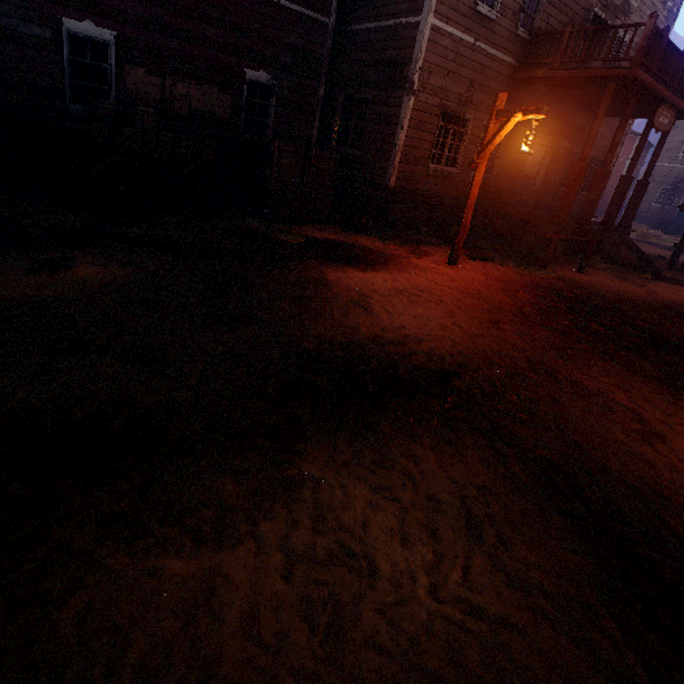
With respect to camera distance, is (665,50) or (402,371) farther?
(665,50)

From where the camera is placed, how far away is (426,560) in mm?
2333

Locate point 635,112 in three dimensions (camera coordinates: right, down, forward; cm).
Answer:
(976, -772, 1408)

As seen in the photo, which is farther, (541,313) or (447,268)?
(447,268)

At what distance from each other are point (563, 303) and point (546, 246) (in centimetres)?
505

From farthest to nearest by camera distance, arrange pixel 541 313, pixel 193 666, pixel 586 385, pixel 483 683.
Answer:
pixel 541 313 → pixel 586 385 → pixel 483 683 → pixel 193 666

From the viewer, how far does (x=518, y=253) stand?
11.4m

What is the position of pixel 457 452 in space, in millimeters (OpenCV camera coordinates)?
(858, 815, 3276)

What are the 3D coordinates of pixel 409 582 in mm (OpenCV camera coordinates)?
(327, 1195, 2211)

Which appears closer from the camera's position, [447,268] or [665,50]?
[447,268]

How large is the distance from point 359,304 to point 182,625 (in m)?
4.42

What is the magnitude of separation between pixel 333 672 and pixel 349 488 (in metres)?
1.00

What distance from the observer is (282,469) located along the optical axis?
2.72 metres

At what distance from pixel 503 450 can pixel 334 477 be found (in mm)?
1453

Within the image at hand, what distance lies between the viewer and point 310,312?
518 centimetres

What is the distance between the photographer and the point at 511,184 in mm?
14506

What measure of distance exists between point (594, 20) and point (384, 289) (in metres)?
14.2

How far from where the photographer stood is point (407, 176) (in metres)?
11.2

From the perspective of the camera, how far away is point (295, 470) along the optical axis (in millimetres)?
2710

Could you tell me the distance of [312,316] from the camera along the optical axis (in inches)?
200

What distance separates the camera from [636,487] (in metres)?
3.33

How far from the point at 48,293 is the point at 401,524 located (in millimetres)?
4173

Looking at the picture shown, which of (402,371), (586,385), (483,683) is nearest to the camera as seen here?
(483,683)
